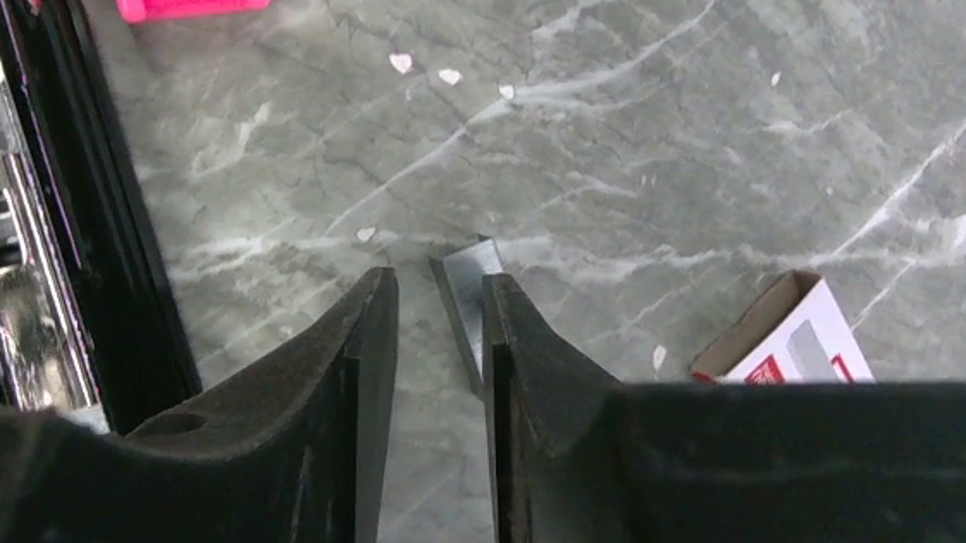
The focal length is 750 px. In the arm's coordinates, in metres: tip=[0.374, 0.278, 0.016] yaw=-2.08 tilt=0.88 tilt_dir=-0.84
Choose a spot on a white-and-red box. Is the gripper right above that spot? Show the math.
White-and-red box: pixel (786, 345)
Spot straight below the gripper: (427, 283)
Gap right in the image ~ 0.087 m
Gap up in the image ~ -0.019 m
Image right, in the arm's axes = (cos(yaw), sin(yaw)) = (cos(-2.08), sin(-2.08)) = (-0.487, -0.873)
Image up, in the arm's axes = (-sin(yaw), cos(yaw)) = (0.873, -0.487)
Move = gap right * image right + gap up * image up = 0.087 * (-0.487, -0.873) + (-0.019) * (0.873, -0.487) = (-0.059, -0.067) m
New position = tip + move = (0.374, 0.278) + (-0.059, -0.067) = (0.315, 0.211) m
Length of the move = sqrt((-0.059)**2 + (-0.067)**2) = 0.089 m
Lined up (within 0.02 m)? 0.089 >= 0.02, so no
